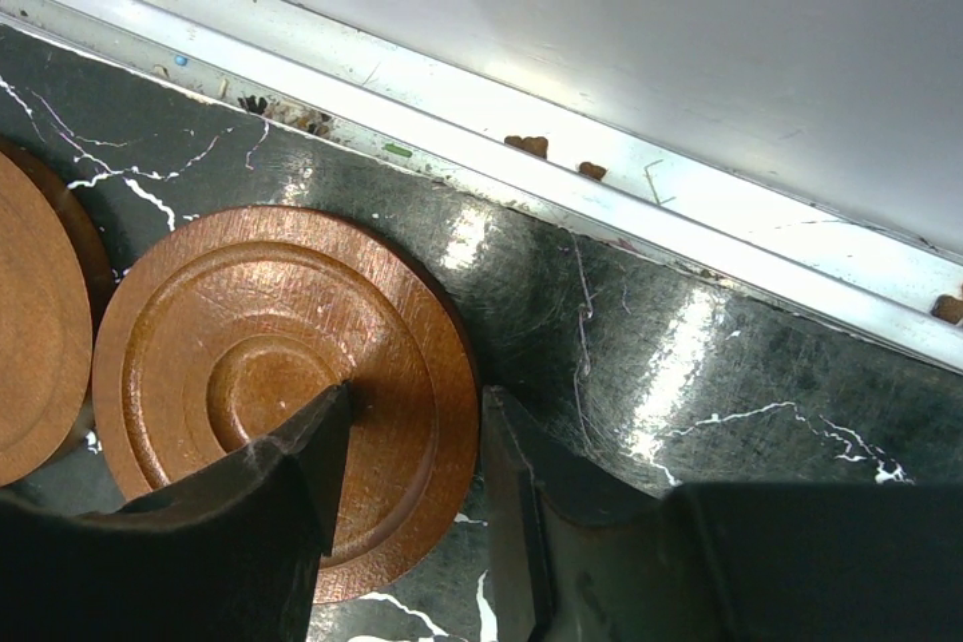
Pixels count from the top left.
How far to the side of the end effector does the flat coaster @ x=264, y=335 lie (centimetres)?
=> Left by 4 cm.
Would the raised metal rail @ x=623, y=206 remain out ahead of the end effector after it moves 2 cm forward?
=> Yes.
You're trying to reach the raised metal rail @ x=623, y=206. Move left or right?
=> Right.
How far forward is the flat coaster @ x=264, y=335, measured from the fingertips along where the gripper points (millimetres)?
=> Around 13 mm.
